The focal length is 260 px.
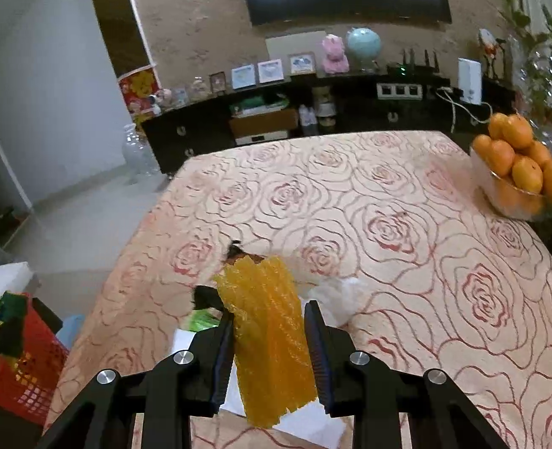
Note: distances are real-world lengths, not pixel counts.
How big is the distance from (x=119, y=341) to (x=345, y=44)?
4.872 ft

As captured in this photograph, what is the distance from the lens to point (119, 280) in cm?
32.8

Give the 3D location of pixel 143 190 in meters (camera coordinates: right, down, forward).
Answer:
(-0.889, -0.242, 1.600)

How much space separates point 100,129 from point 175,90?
103.6cm

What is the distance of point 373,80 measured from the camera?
1059 mm

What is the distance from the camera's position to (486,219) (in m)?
0.28

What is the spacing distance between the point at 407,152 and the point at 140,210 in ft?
4.65

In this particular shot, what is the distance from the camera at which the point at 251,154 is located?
1.865ft

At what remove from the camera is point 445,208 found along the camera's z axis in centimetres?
31.2

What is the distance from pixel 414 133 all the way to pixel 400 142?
0.246 ft

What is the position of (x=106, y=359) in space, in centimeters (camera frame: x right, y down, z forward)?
(-19.6, 15.0, 22.4)

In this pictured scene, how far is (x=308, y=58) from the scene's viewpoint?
112.0 cm

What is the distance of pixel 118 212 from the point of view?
1465 mm

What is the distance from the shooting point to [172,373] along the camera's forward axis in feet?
0.21

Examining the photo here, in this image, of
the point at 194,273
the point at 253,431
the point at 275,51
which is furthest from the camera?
the point at 275,51

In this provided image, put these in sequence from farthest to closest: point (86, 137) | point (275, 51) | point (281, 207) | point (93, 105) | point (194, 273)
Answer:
point (86, 137)
point (93, 105)
point (275, 51)
point (281, 207)
point (194, 273)

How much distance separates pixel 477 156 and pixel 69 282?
5.302ft

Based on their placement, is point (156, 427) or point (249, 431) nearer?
point (156, 427)

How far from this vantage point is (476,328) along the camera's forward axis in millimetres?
176

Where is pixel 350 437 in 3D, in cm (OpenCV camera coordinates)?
(5.7, 15.5, 13.9)

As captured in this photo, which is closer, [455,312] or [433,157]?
[455,312]

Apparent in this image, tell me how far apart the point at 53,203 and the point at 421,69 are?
356.0cm

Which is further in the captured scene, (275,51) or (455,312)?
(275,51)
